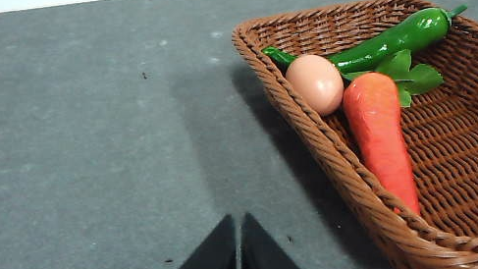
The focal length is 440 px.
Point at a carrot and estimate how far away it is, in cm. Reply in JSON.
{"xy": [372, 98], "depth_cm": 31.2}
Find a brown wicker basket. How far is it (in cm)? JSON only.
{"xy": [474, 133], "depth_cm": 33.5}
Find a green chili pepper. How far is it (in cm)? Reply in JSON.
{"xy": [426, 26], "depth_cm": 38.4}
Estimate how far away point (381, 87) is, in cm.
31.9
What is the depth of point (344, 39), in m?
0.44
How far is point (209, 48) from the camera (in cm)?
52.4
